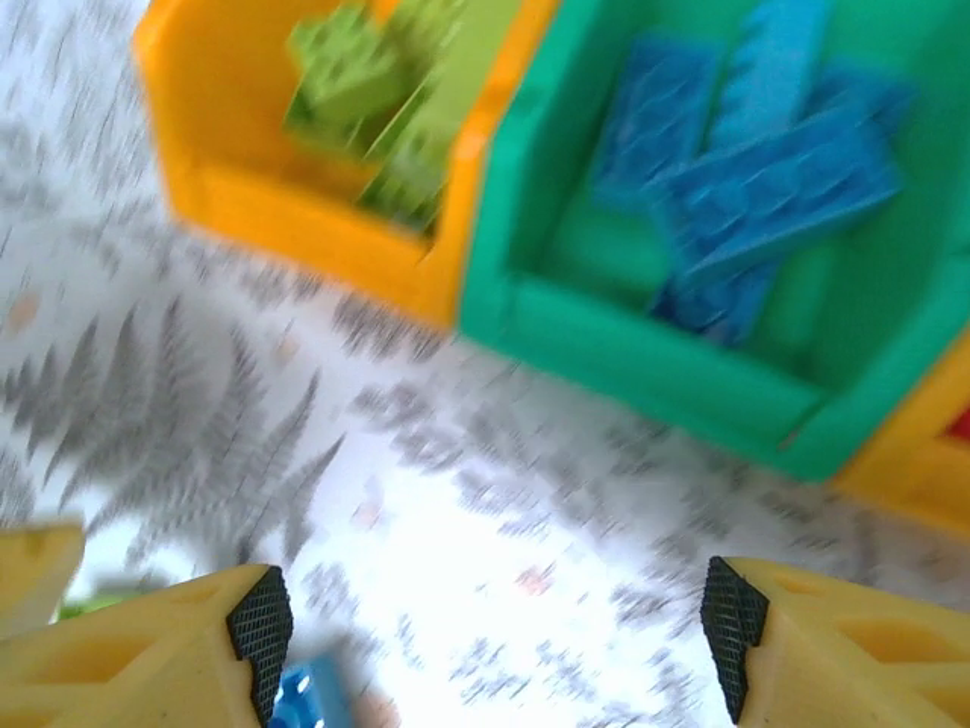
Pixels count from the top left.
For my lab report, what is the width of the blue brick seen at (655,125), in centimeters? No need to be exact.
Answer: 3cm
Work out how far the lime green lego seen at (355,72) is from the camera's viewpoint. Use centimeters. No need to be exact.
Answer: 21cm
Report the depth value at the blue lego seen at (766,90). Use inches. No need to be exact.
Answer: 8in
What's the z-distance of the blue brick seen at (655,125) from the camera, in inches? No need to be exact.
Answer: 8in
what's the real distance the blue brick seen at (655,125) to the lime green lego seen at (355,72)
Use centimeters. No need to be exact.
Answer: 11cm
